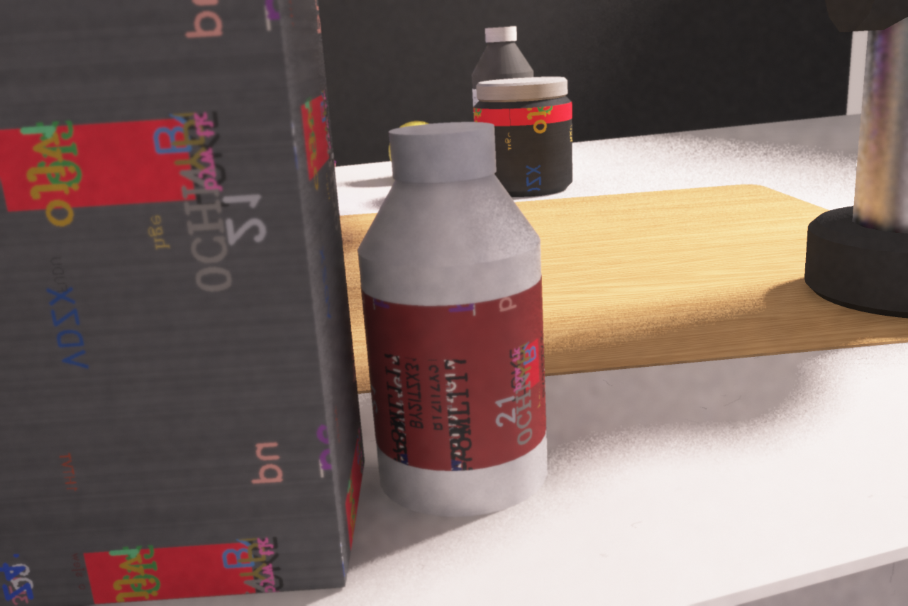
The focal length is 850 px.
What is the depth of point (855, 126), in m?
1.030
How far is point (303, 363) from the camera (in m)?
0.200
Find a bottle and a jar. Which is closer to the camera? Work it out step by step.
Bottle: at (454, 328), depth: about 23.1 cm
Jar: at (529, 133), depth: about 70.0 cm
Compare the depths: 23.1 < 70.0
Answer: bottle
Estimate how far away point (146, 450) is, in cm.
20.6
